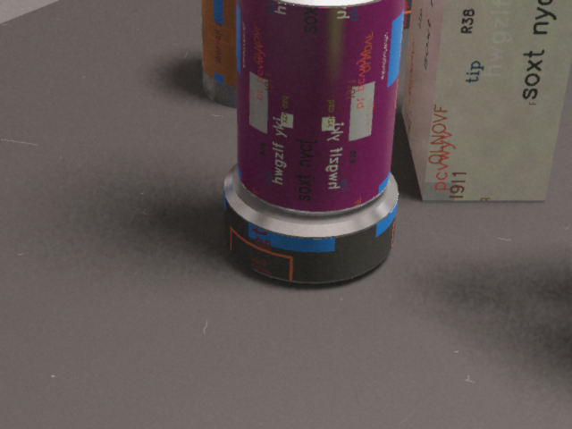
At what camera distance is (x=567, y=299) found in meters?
0.512

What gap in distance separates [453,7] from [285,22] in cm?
10.6

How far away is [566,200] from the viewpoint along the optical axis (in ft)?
1.909

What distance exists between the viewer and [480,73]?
21.09 inches

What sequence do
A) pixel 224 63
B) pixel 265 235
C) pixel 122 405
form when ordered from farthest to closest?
pixel 224 63 > pixel 265 235 > pixel 122 405

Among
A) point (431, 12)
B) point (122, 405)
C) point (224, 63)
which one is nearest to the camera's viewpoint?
point (122, 405)

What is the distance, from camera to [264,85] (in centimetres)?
47.0

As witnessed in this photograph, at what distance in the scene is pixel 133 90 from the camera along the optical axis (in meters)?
0.674

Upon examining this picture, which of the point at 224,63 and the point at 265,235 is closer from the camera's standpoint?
the point at 265,235

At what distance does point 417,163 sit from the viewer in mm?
595

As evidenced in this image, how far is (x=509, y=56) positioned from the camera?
531mm

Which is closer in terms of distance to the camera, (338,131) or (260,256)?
(338,131)

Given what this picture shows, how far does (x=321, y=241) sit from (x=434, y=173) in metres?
0.099

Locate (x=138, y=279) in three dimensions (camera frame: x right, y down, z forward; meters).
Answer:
(-0.070, 0.031, 0.518)

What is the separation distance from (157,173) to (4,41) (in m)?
0.200

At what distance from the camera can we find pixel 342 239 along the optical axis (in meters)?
0.500

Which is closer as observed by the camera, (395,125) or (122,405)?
(122,405)

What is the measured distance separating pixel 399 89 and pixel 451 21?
6.45 inches

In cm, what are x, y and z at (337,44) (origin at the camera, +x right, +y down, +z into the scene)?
(2.1, -7.0, 45.0)

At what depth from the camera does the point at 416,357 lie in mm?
476

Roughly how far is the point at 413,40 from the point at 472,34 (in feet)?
0.296

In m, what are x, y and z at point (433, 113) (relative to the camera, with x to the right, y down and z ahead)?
(0.074, -0.051, 0.548)

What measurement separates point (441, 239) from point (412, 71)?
0.114m
